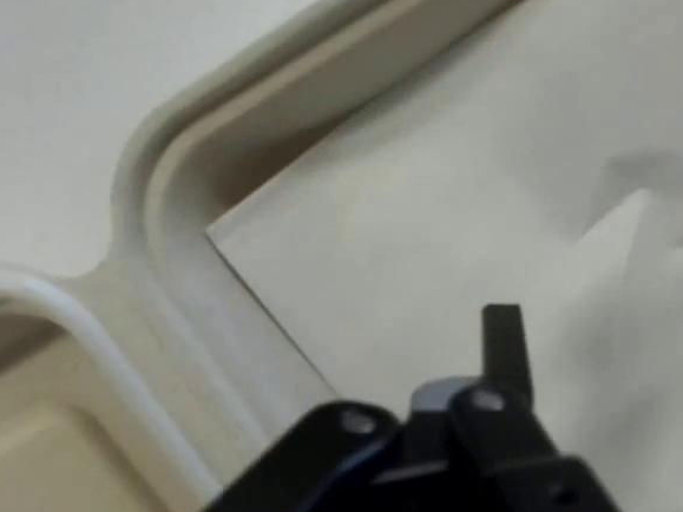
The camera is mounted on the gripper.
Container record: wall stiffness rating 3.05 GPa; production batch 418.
camera to the spot at 353,258 distance pls
Tell me briefly.
The depth at the spot at 353,258 is 18.8 centimetres.
What distance separates the spot at 538,359 from the camera? Use a full sentence.
By my estimate, the spot at 538,359 is 19.4 centimetres from the camera.
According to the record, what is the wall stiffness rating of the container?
3.05 GPa
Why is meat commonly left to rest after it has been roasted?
Resting allows the juices to redistribute, so that less liquid is lost when the meat is carved.
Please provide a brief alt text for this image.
Black gripper above a white sheet in a pale container.
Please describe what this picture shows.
A black gripper is positioned over a pale tray-like container holding a white, paper-like sheet that is creased on the right, with a plain light surface at the upper left.
please estimate depth for the point near 450,199
Use a full sentence.
Seen from the camera, the point near 450,199 lies at a depth of 18.9 centimetres.
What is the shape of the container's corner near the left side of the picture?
The corner of the container is rounded.
